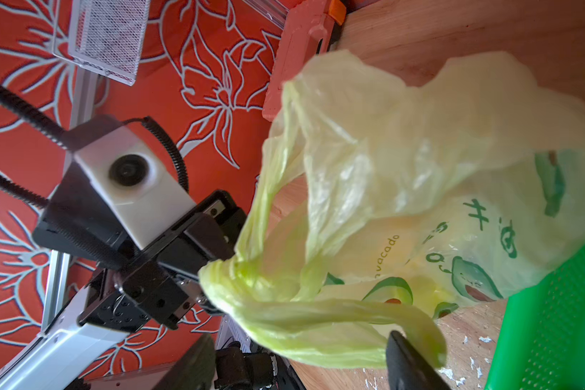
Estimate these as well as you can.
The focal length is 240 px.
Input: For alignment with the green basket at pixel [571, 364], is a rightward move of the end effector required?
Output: Yes
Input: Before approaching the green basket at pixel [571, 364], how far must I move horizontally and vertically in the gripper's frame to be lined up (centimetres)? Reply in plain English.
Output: The in-plane displacement from the gripper axis to the green basket at pixel [571, 364] amounts to 24.0 centimetres to the right and 12.4 centimetres down.
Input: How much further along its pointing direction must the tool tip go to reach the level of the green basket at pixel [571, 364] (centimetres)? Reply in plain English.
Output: The approach depth from the fingertips to the green basket at pixel [571, 364] is about 7.3 centimetres.
